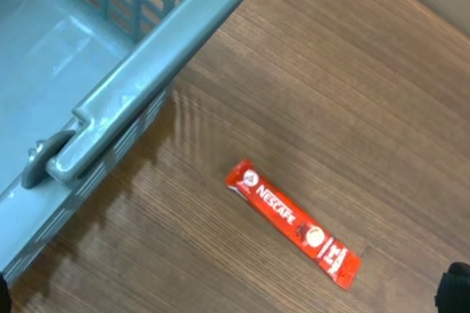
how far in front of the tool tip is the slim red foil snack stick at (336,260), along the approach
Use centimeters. Roughly 25.3 centimeters.
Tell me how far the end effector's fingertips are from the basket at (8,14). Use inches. Around 16.2 inches, I'd say.
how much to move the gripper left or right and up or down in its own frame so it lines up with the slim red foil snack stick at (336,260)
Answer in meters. Shift 0.108 meters to the right and 0.222 meters down.
